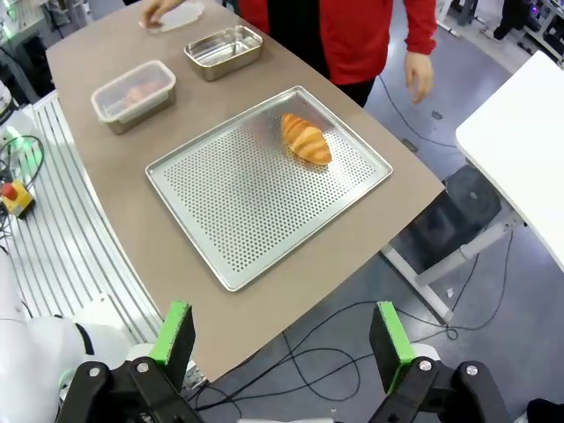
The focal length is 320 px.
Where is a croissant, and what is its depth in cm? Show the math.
Location: (306, 140)
Opposite edges: (296, 156), (314, 124)
Apparent size = √((314 - 296)² + (156 - 124)²) = 37 px
True size ≈ 7.2 cm
Depth = focal length × true size / apparent size = 320 × 7.2 / 37 = 62.3 cm
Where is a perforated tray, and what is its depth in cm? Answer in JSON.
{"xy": [248, 212], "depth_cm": 57.5}
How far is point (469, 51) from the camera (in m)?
2.489
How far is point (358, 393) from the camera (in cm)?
123.1
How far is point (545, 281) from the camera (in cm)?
149.0
